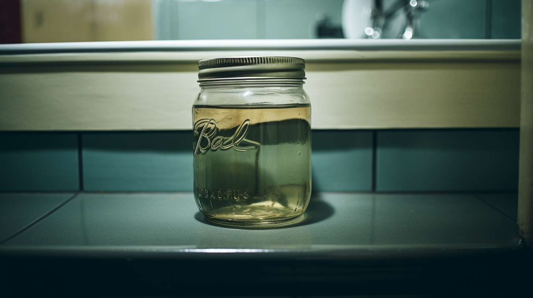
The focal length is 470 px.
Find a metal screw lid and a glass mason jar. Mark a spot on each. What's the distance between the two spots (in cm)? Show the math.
Metal screw lid: pixel (251, 68), depth ~ 31.0 cm
Glass mason jar: pixel (251, 141), depth ~ 32.9 cm
Offset across the image ~ 4.8 cm
Depth offset = 32.9 - 31.0 = 1.9 cm
Total distance = sqrt(offset across the image**2 + depth offset**2) = sqrt(4.8**2 + 1.9**2) = 5.2 cm
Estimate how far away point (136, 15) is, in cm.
53.9
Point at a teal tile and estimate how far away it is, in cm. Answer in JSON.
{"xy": [447, 160], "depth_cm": 42.5}
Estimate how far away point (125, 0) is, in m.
0.534
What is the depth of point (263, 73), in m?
0.314
